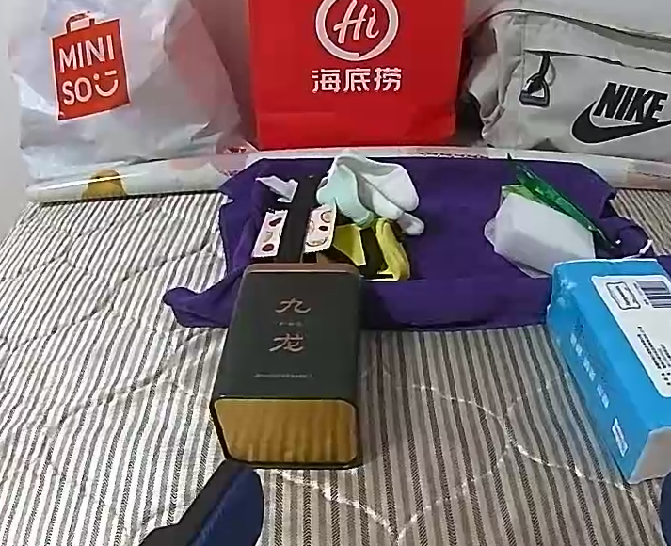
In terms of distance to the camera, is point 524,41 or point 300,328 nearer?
point 300,328

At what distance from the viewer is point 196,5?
1.978ft

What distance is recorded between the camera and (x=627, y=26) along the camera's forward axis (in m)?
0.562

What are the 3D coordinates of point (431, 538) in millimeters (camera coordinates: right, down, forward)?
(47, 143, 286)

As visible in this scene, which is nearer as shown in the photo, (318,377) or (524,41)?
(318,377)

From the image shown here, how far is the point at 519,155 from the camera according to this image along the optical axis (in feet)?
1.902

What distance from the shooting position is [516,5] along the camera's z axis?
0.573 m

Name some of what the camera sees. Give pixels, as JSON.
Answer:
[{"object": "purple cloth", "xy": [463, 264]}]

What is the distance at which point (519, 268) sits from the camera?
45.5 centimetres

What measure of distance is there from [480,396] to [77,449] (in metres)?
0.271

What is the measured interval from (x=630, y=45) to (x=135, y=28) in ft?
1.745

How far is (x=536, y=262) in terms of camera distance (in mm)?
436

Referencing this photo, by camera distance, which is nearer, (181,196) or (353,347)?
(353,347)

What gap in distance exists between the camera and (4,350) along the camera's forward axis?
0.422 metres

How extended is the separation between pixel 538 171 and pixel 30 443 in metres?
0.518

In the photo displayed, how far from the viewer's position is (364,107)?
24.37 inches

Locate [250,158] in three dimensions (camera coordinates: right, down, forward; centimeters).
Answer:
(-8.9, -11.6, 58.0)

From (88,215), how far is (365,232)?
1.012 ft
